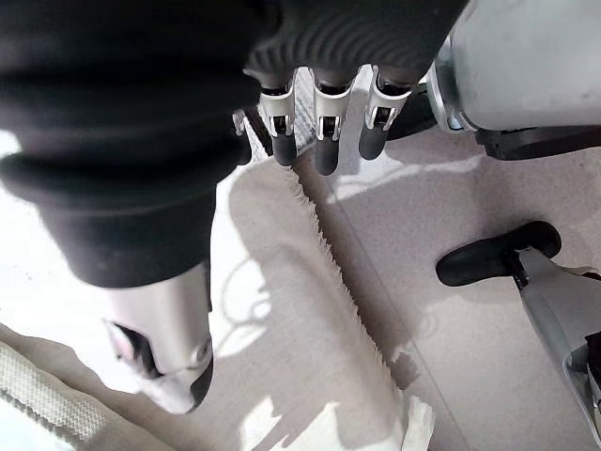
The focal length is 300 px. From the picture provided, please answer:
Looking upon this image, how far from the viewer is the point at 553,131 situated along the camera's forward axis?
18.2 cm

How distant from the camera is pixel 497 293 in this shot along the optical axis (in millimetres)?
600

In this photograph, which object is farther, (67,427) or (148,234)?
(67,427)

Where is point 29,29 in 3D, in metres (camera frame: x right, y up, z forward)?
(-0.033, 0.027, 0.037)

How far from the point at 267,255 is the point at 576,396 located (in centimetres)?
31.9

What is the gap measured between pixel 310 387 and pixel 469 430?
1.946 ft

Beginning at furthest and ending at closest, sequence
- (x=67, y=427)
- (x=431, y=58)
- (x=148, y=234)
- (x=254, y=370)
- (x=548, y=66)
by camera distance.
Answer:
(x=254, y=370), (x=67, y=427), (x=548, y=66), (x=431, y=58), (x=148, y=234)

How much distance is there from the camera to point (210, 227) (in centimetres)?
6.8

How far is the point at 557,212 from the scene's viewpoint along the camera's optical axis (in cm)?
52.5

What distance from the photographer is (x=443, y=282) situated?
1.938 feet

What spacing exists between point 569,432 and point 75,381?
3.211 ft

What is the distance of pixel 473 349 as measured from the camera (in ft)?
2.145

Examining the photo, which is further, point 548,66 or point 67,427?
point 67,427

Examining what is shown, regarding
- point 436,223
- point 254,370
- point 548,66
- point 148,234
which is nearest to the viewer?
point 148,234

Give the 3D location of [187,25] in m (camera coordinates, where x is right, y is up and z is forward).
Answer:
(-0.015, 0.032, 0.045)

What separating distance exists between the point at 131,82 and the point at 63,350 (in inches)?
11.98

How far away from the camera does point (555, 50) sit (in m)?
0.133

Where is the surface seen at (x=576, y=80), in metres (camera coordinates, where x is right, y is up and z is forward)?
(0.128, 0.071, 0.131)

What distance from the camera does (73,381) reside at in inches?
10.43

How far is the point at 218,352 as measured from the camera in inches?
13.37

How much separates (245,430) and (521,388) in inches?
25.59

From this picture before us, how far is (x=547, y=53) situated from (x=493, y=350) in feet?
2.234

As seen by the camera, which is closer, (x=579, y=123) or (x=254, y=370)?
(x=579, y=123)
